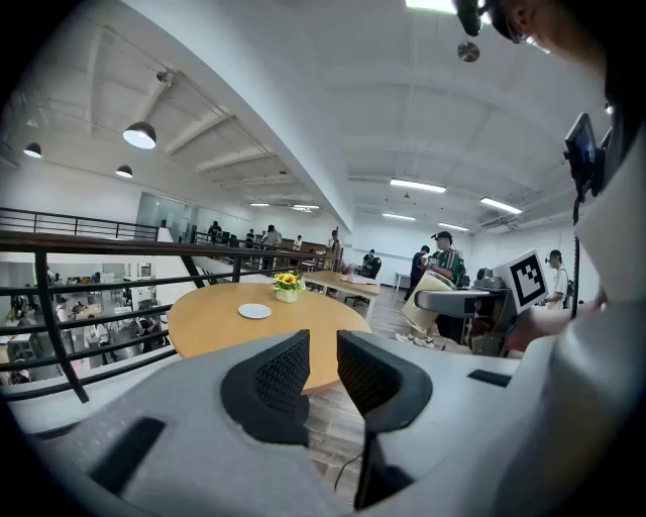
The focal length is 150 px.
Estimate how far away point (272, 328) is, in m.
0.571
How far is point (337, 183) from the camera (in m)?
3.509
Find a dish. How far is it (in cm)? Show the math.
Location: (253, 311)
Opposite edges: (238, 311), (271, 311)
Span in pixels = 271 - 238 = 33 px
Actual span ≈ 15.2 cm
Distance = focal length · actual span / span in pixels = 150 · 15.2 / 33 = 69.1 cm
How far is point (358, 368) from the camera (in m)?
0.075
